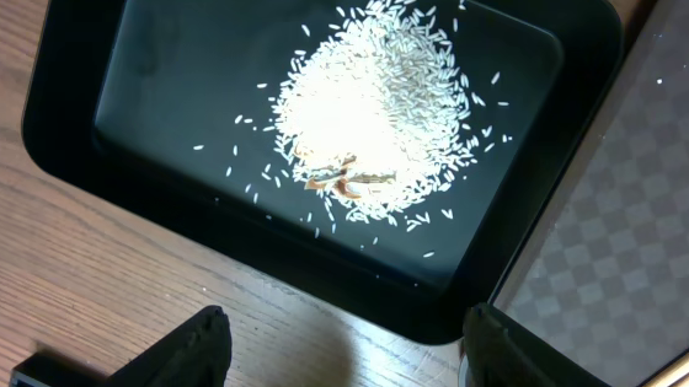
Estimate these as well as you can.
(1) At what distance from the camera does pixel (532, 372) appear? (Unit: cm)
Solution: 6.6 cm
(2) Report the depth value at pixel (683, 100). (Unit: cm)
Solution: 20.8 cm
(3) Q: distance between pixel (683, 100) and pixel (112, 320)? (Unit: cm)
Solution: 38.1 cm
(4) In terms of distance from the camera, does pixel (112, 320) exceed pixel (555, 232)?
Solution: yes
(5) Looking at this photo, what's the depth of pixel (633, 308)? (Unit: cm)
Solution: 23.2 cm
